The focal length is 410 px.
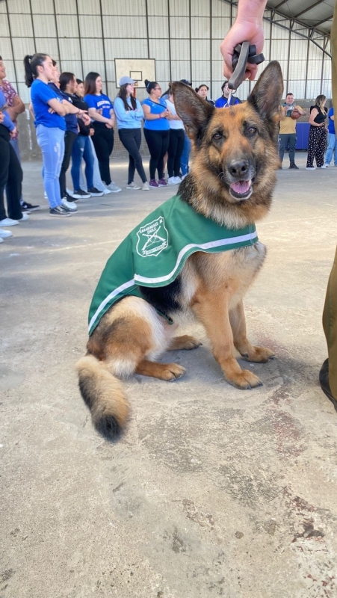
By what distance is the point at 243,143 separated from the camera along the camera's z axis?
2047 millimetres

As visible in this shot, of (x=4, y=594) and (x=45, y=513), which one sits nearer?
(x=4, y=594)

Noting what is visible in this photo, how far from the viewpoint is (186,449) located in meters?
1.70

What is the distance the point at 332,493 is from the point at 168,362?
3.89 ft

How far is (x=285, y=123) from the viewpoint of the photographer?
12.3 m

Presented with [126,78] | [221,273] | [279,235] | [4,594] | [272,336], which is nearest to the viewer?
[4,594]

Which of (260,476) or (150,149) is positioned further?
(150,149)

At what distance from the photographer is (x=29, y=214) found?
266 inches

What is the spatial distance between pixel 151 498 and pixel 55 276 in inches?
109

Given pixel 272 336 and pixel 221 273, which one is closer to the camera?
pixel 221 273

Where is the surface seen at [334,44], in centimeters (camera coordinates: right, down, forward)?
(68, -104, 170)

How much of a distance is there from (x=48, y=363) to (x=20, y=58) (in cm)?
2426

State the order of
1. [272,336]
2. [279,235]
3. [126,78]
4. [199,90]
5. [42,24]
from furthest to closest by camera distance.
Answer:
[42,24]
[199,90]
[126,78]
[279,235]
[272,336]

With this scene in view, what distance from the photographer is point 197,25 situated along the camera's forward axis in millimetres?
22859

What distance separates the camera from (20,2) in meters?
21.2

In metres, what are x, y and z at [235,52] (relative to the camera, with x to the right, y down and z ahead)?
(0.38, -1.38, 2.32)

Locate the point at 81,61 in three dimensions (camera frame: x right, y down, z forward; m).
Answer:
(-4.65, -12.73, 22.23)

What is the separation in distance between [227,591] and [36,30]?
26.0m

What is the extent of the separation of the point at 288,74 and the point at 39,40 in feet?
47.5

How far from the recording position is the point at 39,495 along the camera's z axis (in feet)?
4.91

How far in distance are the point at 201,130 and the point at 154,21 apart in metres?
24.6

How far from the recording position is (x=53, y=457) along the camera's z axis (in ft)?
5.52

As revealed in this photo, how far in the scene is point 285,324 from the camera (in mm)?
2822
